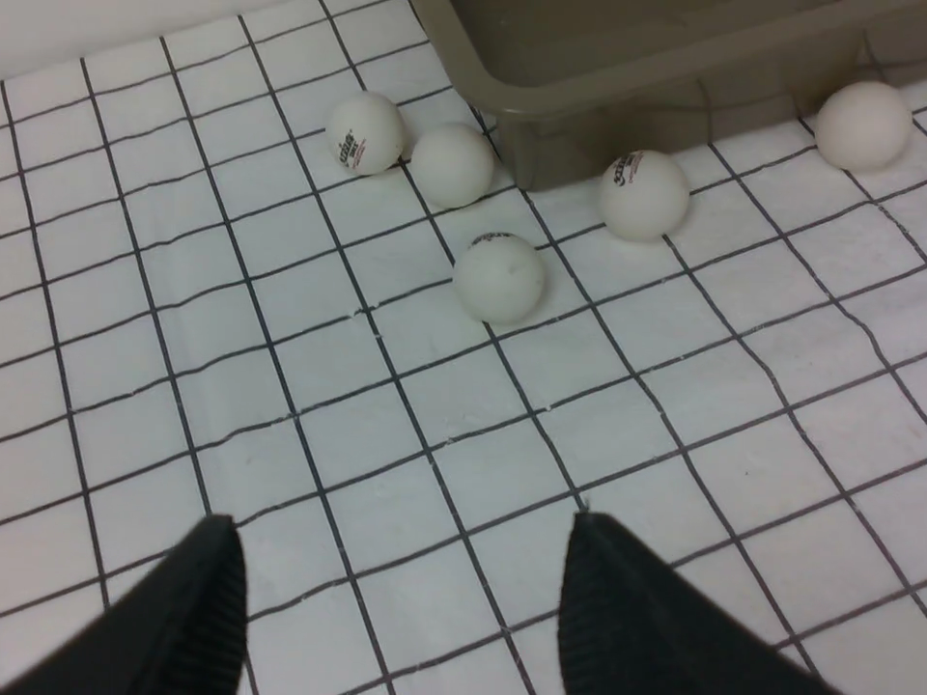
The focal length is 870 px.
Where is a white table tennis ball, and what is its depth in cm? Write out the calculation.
Pixel: (497, 273)
Opposite edges: (468, 314), (529, 244)
Size in the image = sqrt((529 - 468)^2 + (314 - 244)^2) = 93 px
Physical size: about 4.1 cm
Distance from the camera = focal length * physical size / size in the image = 870 * 4.1 / 93 = 38.4 cm
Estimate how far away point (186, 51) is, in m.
0.51
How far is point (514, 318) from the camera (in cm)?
38.6
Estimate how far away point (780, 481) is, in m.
0.35
